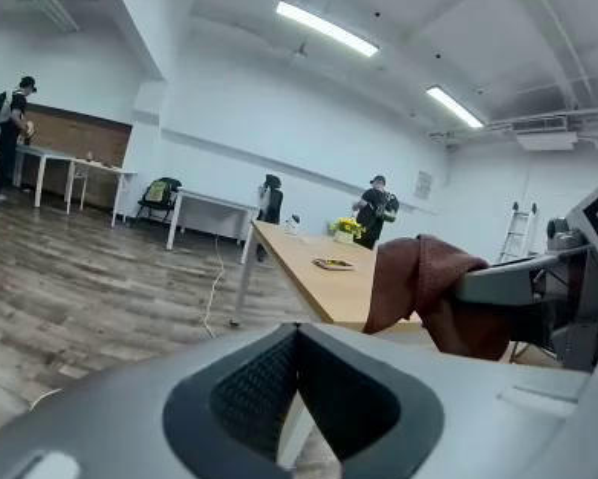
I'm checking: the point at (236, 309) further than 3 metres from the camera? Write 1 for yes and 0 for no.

0

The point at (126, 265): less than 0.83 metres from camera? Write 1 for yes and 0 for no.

0

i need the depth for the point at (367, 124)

around 3.73 metres

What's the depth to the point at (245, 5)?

around 2.05 metres

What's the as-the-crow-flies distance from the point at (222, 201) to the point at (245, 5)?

around 2.63 metres

